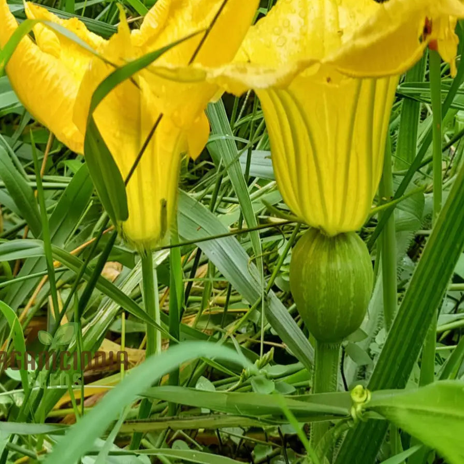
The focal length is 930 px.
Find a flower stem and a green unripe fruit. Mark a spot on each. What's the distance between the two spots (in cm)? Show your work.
Flower stem: pixel (389, 244), depth: about 43.2 cm
Green unripe fruit: pixel (331, 283), depth: about 36.5 cm
Offset across the image: about 3.8 cm
Depth offset = 43.2 - 36.5 = 6.7 cm
Distance = sqrt(offset across the image^2 + depth offset^2) = sqrt(3.8^2 + 6.7^2) = 7.7 cm
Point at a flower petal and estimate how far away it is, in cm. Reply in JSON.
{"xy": [130, 141], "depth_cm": 36.6}
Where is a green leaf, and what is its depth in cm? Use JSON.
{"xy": [257, 403], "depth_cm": 34.6}
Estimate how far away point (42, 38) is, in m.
0.39
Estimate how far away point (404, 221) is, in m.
0.52
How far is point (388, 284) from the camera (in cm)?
42.3
